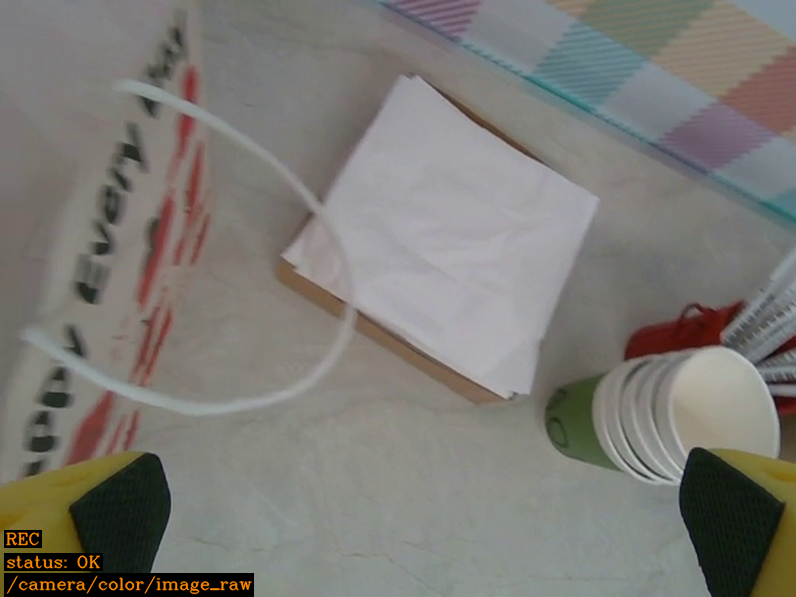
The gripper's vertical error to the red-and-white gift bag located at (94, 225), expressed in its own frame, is 1.7 centimetres up.
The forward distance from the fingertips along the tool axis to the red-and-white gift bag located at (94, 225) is 8.4 centimetres.
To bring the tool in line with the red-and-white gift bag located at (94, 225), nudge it left.
